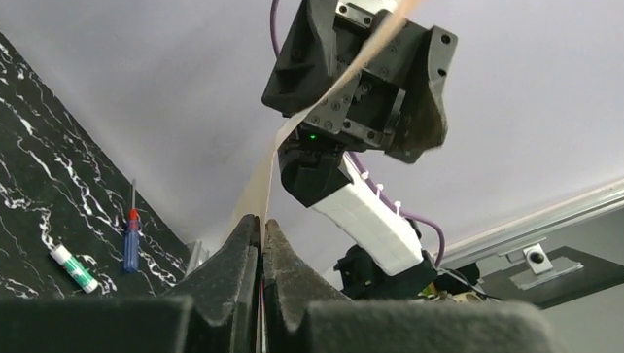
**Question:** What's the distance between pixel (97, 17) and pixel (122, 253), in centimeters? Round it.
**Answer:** 41cm

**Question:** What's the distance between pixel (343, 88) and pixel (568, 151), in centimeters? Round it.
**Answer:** 72cm

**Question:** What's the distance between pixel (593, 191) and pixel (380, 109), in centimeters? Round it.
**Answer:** 78cm

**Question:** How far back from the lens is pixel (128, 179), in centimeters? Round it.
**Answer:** 80cm

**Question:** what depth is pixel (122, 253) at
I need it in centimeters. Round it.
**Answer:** 70cm

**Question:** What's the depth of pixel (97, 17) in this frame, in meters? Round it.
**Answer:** 0.69m

